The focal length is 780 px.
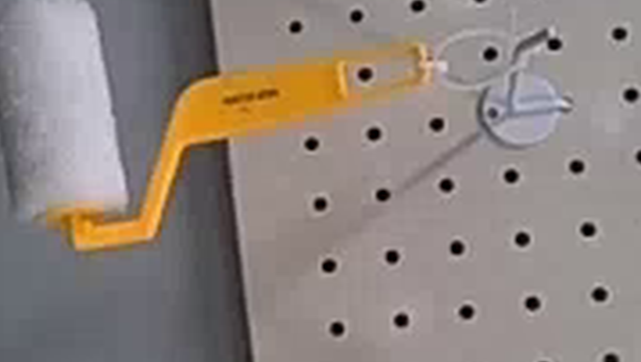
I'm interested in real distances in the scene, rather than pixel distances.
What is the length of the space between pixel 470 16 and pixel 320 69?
119mm

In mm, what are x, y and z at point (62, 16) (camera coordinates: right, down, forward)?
(-89, -57, 267)

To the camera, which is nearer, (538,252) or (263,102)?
(263,102)

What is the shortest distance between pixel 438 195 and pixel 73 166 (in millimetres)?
172

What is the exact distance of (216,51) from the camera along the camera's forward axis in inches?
16.36

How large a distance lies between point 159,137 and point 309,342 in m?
0.137

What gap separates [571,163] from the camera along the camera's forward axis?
0.366m

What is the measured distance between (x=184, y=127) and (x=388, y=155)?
0.114 m

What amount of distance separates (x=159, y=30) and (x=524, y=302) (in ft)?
0.763

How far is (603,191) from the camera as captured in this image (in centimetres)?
36.2

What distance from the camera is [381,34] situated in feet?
1.251

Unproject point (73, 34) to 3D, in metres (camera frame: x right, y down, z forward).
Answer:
(-0.086, -0.051, 0.267)

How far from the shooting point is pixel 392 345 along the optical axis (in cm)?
34.9

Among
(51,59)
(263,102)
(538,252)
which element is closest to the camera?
(51,59)

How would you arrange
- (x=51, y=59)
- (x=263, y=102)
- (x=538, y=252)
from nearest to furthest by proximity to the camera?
(x=51, y=59) < (x=263, y=102) < (x=538, y=252)

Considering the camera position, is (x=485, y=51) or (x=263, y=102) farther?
(x=485, y=51)

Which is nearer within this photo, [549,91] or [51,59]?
[51,59]

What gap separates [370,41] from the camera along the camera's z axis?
0.381 meters

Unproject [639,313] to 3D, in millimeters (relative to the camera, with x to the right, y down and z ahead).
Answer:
(138, 59, 350)

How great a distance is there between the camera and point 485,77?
14.75 inches

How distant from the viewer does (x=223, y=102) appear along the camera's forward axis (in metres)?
0.290

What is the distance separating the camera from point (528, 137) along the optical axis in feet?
1.201
